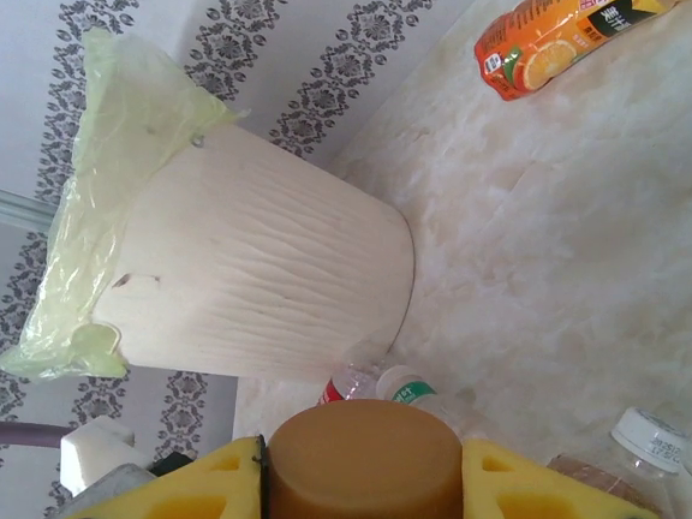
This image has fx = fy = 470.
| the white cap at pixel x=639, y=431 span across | 1.9 centimeters |
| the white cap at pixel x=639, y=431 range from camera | 21.8 centimeters |
